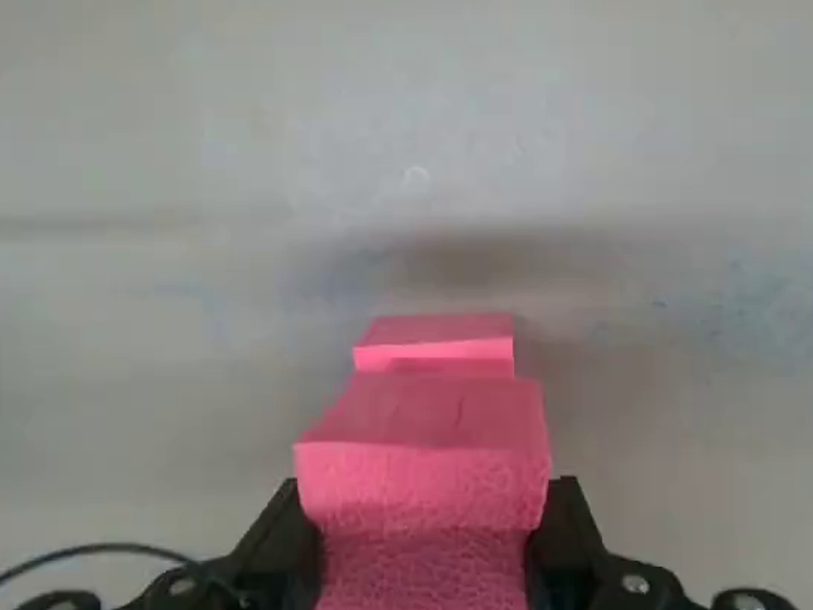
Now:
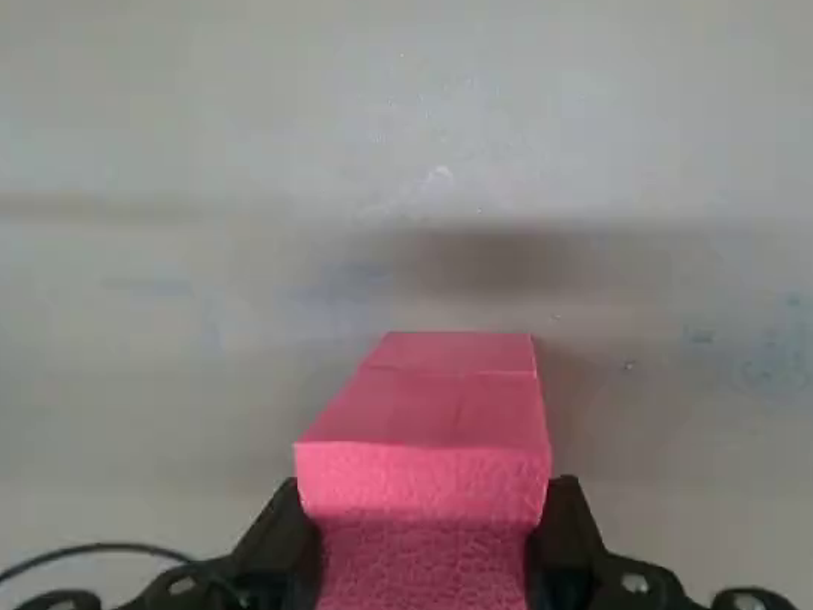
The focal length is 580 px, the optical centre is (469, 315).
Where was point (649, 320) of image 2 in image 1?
[613, 297]
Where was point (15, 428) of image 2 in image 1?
[34, 434]
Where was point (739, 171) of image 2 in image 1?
[683, 159]
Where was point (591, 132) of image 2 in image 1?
[551, 132]
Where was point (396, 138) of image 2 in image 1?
[377, 146]
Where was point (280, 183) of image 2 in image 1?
[272, 192]
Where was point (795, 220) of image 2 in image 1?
[735, 200]
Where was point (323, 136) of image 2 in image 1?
[310, 148]
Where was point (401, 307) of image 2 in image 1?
[390, 299]
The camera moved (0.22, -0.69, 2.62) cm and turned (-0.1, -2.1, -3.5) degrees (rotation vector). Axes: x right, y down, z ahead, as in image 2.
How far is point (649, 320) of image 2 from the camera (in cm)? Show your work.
Same point in image 1: (613, 297)
Lens distortion: small
Corrected for the turn = (613, 297) rotated by (0.1, 2.1, 3.5) degrees = (637, 305)
Parallax in y = 305 - 320 = -15 px
Pixels from centre = 305 - 315 = -10 px
Depth = (focal length * move down - pixels from centre * move ahead) / parallax = (580 * (-0.69) - (-10) * 2.62) / (-15) = (-400.2 - (-26.2)) / (-15) = -374 / (-15) = 24.9 cm
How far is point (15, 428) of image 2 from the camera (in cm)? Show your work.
Same point in image 1: (34, 434)
Lens distortion: small
Corrected for the turn = (34, 434) rotated by (0.1, 2.1, 3.5) degrees = (60, 404)
Parallax in x = 60 - 15 = 45 px
Pixels from centre = 60 - 469 = -409 px
Depth = (focal length * move right - pixels from centre * move ahead) / parallax = (580 * 0.22 - (-409) * 2.62) / 45 = (127.6 - (-1071.58)) / 45 = 1199.18 / 45 = 26.6 cm
